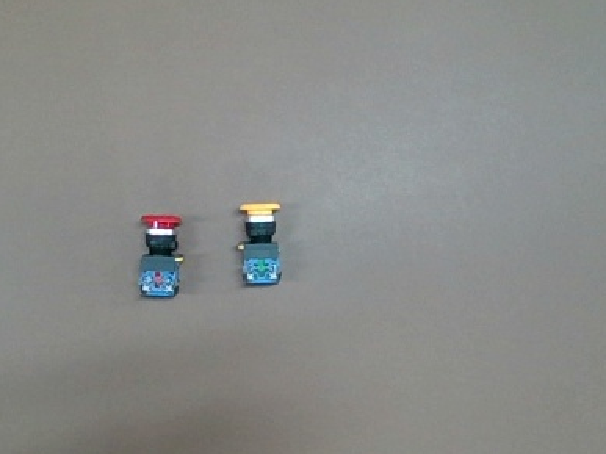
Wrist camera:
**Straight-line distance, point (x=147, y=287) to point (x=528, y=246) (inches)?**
14.7

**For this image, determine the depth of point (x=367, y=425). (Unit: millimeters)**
595

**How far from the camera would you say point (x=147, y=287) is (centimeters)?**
56.5

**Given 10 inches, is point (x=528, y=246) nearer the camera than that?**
No.

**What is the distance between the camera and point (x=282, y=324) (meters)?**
0.595

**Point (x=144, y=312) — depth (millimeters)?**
590

